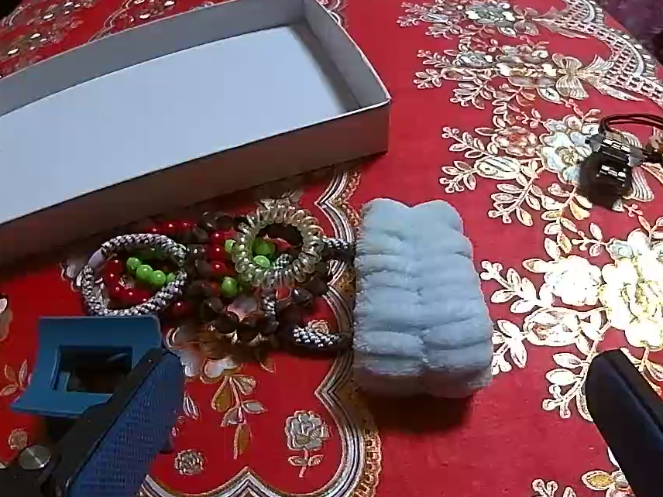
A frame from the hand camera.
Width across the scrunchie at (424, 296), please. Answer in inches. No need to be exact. 2 inches.
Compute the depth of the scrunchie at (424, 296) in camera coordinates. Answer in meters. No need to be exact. 0.17 meters.
